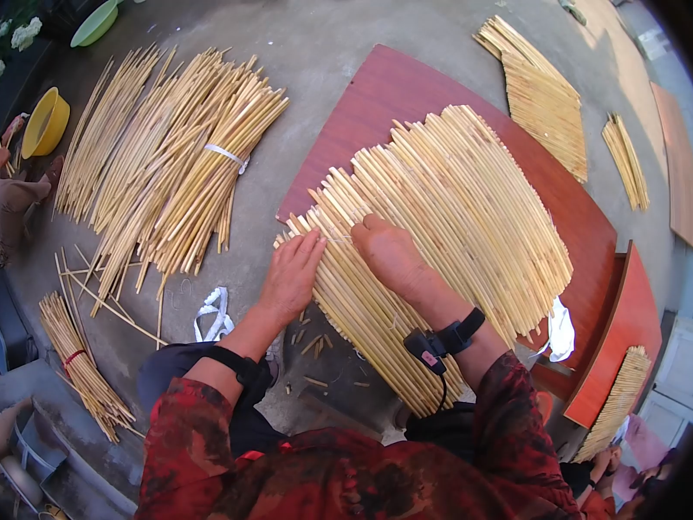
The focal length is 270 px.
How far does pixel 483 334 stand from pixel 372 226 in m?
0.204

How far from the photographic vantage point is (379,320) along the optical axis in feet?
1.464

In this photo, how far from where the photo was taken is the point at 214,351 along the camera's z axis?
28.6 cm

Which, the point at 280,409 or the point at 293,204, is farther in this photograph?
the point at 280,409

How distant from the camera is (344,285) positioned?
0.442 metres

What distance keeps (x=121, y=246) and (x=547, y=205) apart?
111.6cm

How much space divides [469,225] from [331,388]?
1.749 feet

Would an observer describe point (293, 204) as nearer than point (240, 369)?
No

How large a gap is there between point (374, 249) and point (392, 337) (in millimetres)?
194

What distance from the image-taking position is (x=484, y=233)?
45.3 cm

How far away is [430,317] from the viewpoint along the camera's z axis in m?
0.316

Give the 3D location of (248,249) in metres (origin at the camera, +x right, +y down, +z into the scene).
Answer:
(-0.244, -0.027, 0.637)

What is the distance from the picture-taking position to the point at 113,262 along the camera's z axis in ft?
1.916

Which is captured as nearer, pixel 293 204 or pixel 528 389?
pixel 528 389

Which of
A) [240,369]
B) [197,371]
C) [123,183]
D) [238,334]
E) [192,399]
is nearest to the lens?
[192,399]

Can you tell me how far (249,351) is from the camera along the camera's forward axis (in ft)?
1.007

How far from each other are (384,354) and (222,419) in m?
0.297

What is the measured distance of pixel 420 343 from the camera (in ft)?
1.094

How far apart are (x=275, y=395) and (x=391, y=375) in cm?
39.4

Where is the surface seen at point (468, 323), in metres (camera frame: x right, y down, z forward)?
(0.151, 0.076, 0.296)

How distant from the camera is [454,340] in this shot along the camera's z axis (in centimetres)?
30.0

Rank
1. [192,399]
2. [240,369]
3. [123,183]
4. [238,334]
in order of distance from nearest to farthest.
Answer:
[192,399] < [240,369] < [238,334] < [123,183]

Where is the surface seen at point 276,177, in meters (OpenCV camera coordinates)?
(-0.176, -0.211, 0.639)
